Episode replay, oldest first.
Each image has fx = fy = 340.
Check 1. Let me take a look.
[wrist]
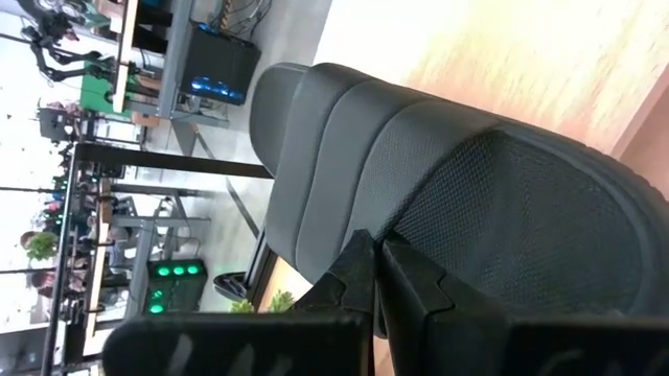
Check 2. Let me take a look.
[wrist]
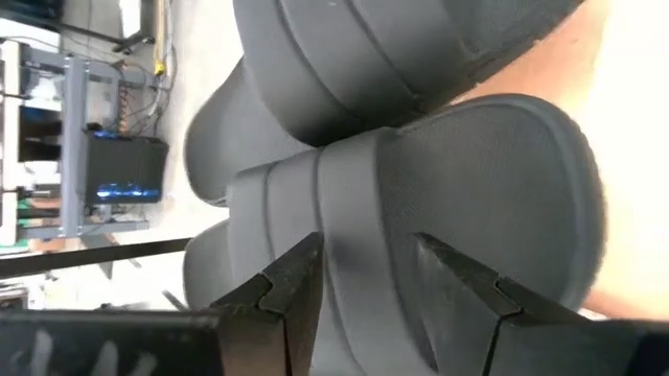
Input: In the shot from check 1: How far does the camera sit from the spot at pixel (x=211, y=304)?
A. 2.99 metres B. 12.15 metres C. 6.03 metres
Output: A.
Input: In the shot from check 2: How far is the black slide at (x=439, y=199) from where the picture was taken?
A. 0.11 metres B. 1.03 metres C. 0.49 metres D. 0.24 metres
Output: A.
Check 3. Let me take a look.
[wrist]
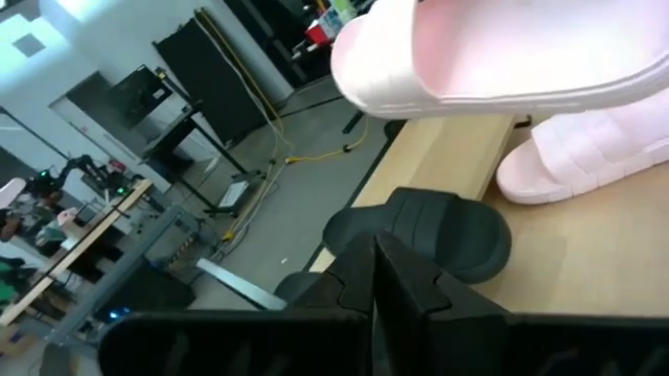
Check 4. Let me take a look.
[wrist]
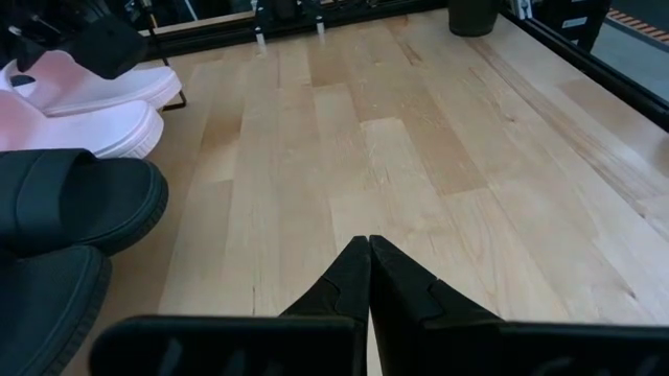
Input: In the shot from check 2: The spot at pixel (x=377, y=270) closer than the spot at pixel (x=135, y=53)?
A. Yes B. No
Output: A.
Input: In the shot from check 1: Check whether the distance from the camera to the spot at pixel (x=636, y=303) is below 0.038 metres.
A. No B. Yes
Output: A.
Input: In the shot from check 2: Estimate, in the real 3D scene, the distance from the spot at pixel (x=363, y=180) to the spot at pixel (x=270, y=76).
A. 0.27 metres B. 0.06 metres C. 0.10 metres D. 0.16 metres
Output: B.
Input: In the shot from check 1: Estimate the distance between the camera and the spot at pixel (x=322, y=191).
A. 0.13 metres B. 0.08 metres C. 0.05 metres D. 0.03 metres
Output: A.
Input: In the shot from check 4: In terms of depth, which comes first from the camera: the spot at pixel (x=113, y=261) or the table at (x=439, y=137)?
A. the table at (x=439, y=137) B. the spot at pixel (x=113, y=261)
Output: B.
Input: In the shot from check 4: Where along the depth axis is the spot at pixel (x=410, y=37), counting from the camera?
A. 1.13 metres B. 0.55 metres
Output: B.
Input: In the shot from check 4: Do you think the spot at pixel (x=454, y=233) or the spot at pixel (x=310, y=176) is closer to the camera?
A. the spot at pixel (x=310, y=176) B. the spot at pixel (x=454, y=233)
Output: B.
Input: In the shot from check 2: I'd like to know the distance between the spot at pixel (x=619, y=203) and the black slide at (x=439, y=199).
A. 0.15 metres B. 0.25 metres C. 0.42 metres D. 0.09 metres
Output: D.
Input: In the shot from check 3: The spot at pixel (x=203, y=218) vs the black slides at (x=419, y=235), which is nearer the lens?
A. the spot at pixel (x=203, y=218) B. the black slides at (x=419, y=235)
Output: B.
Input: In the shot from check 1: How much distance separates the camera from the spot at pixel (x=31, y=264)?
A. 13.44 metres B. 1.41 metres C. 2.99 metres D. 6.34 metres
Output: C.
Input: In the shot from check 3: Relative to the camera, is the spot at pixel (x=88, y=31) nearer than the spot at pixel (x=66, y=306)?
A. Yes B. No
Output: B.
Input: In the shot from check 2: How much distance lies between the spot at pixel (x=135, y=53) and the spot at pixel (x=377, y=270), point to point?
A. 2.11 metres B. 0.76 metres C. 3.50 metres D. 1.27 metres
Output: C.
